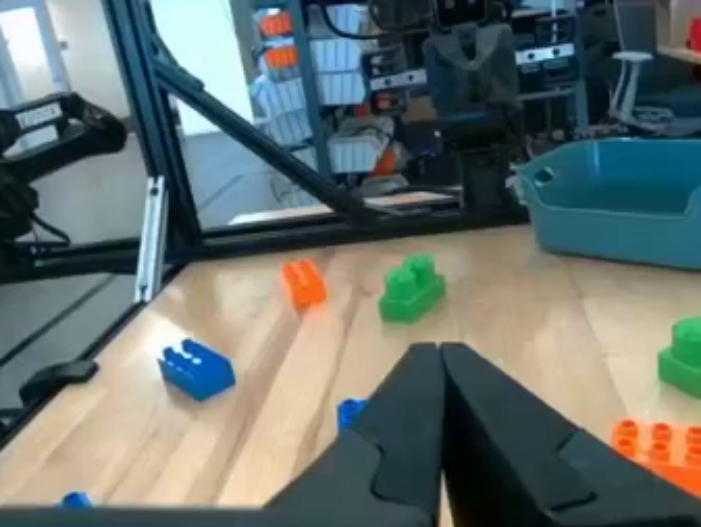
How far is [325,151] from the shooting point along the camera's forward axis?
297.5cm

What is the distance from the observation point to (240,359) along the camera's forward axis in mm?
537

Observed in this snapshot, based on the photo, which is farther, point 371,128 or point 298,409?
point 371,128

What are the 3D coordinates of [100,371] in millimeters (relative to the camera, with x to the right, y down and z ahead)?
(-206, 89, 562)

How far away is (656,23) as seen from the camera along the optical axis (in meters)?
2.826

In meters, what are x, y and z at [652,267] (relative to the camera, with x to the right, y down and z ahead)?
(0.255, 0.003, 0.559)

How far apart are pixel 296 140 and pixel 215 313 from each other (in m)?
2.462

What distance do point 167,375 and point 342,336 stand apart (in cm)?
13.8

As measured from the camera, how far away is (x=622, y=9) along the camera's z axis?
3170 mm

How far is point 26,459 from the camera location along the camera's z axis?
0.453 metres

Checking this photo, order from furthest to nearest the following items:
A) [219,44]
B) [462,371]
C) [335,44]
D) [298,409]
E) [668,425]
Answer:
[219,44] → [335,44] → [298,409] → [668,425] → [462,371]

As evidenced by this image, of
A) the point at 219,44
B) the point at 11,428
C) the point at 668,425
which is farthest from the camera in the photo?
the point at 219,44

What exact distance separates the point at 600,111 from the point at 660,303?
3.875 meters

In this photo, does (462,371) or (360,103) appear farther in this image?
(360,103)

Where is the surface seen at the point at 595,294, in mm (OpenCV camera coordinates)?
(197, 25, 533)

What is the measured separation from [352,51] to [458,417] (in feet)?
9.575

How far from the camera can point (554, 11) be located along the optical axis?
3.598m

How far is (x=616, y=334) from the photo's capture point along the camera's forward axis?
18.43 inches

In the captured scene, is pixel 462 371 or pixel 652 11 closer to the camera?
pixel 462 371

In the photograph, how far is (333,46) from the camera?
2.855m

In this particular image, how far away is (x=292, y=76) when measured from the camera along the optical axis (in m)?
2.926

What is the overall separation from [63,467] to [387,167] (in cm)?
311.2

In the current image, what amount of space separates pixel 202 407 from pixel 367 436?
0.426 m
